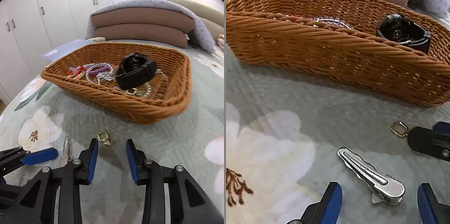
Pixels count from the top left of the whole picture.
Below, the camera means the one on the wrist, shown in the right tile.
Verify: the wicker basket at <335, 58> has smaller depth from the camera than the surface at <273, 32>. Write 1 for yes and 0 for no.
0

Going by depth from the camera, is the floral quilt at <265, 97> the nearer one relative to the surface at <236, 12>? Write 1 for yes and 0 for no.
0

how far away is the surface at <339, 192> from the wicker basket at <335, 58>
Straight line: 107mm.

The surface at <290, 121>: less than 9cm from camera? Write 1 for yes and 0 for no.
0

